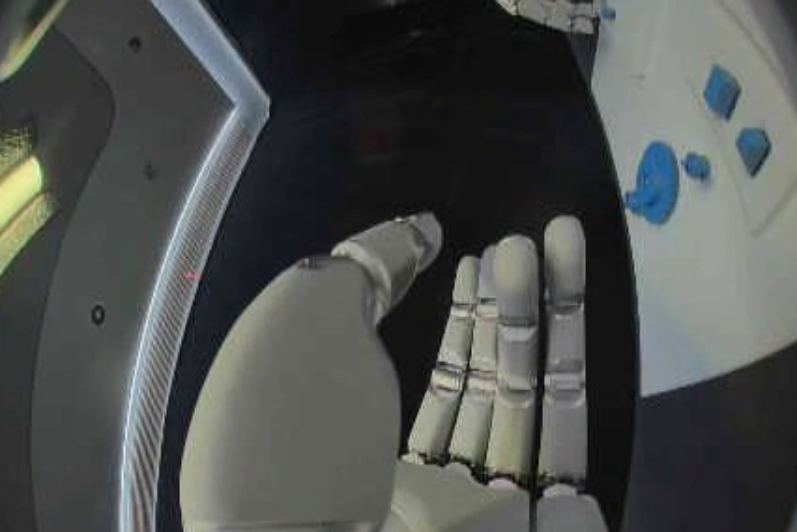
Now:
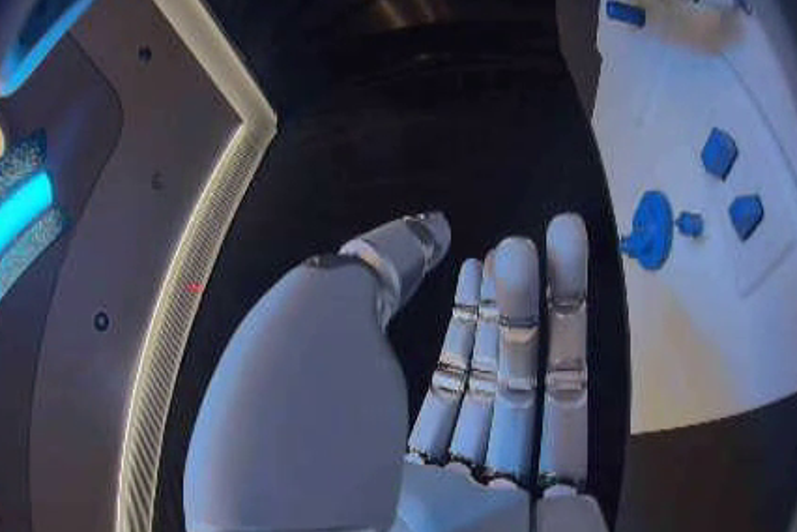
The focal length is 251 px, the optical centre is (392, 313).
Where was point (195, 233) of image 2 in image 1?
[190, 220]
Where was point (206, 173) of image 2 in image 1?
[199, 159]
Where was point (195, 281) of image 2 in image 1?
[191, 269]
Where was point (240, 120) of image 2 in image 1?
[232, 104]
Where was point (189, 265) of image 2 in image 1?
[185, 252]
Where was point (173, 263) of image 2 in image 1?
[168, 251]
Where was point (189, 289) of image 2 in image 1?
[186, 277]
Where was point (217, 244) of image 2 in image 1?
[213, 230]
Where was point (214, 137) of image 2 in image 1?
[206, 123]
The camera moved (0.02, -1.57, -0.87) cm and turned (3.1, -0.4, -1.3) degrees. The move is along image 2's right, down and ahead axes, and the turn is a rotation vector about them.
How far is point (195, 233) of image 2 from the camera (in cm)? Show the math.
Match in image 1: (190, 220)
Lens distortion: too large to triangulate
Depth ≈ 108.8 cm
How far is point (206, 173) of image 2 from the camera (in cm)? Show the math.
Match in image 1: (199, 159)
Lens distortion: too large to triangulate
Depth ≈ 114.4 cm
